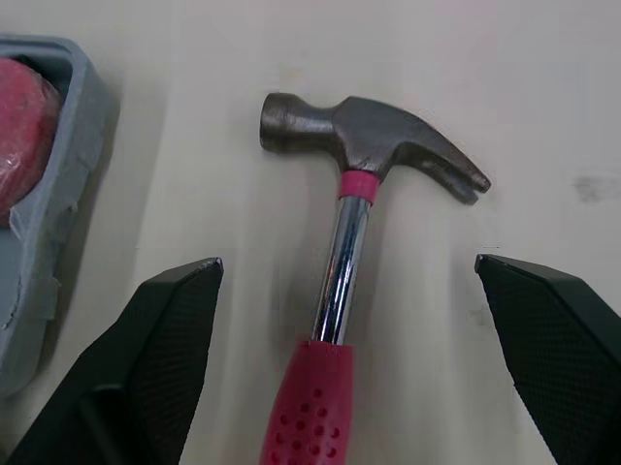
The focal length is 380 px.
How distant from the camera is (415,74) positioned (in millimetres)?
137

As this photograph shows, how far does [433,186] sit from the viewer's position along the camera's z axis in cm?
12.6

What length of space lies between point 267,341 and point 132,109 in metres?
0.096

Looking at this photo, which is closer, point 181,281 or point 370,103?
point 181,281

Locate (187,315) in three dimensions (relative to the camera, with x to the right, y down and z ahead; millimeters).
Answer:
(-25, 16, 76)

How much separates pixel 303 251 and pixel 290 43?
0.263 feet

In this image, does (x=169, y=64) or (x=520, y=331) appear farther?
(x=169, y=64)

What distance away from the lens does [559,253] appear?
0.386 ft

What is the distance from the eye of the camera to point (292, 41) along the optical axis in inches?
5.59

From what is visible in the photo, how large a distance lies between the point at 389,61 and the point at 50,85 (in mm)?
115

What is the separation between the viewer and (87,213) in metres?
0.128

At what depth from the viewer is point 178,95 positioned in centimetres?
13.8

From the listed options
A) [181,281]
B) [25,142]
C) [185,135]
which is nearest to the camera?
[181,281]

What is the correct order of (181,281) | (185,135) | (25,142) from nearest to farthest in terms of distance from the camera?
(181,281) → (25,142) → (185,135)

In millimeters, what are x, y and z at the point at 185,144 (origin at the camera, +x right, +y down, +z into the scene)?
(-44, -31, 132)

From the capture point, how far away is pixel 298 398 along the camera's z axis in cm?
9.7

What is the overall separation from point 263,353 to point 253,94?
0.089 meters

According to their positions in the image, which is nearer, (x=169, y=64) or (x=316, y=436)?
(x=316, y=436)

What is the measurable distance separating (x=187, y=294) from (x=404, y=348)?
67mm

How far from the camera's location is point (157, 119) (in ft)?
0.446

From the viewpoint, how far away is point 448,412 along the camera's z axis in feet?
0.351

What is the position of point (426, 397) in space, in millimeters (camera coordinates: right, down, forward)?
(33, 47, 108)

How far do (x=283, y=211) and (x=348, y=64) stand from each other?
6.1 centimetres
